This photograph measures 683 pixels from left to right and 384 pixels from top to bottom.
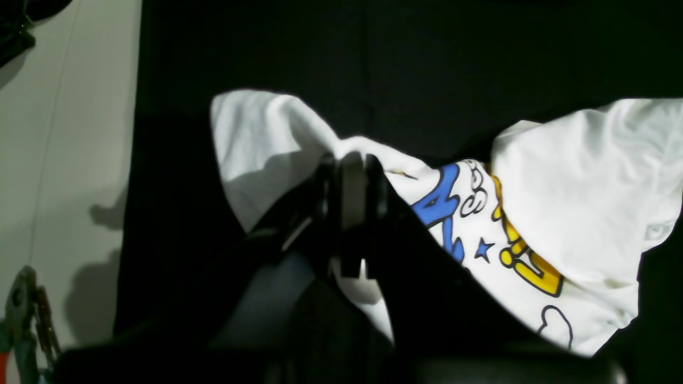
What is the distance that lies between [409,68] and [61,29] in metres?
0.36

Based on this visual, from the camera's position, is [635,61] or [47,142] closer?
[47,142]

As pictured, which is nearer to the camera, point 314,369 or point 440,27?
point 314,369

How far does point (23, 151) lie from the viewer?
252mm

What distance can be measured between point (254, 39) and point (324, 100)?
0.333ft

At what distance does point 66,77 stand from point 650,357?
0.64 meters

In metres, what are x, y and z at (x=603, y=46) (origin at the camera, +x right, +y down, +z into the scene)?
(0.328, -0.191, 0.365)

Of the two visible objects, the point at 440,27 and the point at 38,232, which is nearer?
the point at 38,232

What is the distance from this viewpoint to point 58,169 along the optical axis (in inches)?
9.93

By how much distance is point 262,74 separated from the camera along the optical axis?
30.0cm

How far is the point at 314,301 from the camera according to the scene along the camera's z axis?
0.26m

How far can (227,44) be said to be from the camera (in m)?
0.30

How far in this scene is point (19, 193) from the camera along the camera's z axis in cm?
24.3

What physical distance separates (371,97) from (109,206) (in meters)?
0.27

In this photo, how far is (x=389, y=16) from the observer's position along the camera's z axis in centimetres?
33.5

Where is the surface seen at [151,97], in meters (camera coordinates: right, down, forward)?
(-0.190, -0.094, 0.280)

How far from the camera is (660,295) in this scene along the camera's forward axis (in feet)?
0.98

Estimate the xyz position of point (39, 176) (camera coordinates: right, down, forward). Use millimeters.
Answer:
(-270, -16, 249)

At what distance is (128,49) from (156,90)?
56mm

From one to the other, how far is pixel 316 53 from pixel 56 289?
0.32 meters

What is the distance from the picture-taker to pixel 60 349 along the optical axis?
0.23 metres
